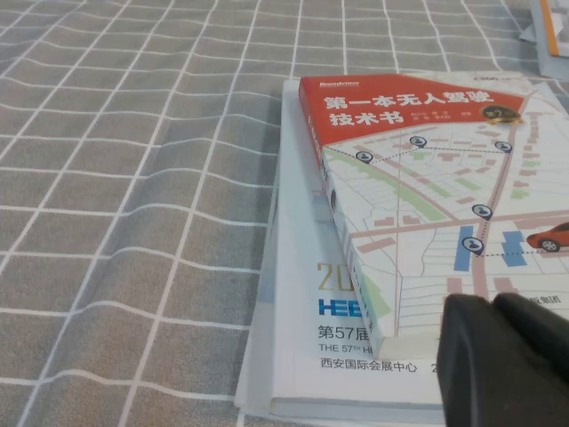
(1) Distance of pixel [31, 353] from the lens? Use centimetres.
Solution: Pixel [31, 353] sits about 26 cm away.
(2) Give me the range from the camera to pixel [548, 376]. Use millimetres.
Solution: Around 77 mm.
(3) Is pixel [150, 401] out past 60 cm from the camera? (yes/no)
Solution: no
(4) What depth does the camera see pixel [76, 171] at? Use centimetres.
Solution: It's 37 cm away.
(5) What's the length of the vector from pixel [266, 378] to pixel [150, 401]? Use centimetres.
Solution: Looks like 5 cm.
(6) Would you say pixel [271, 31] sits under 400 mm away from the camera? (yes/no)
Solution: no
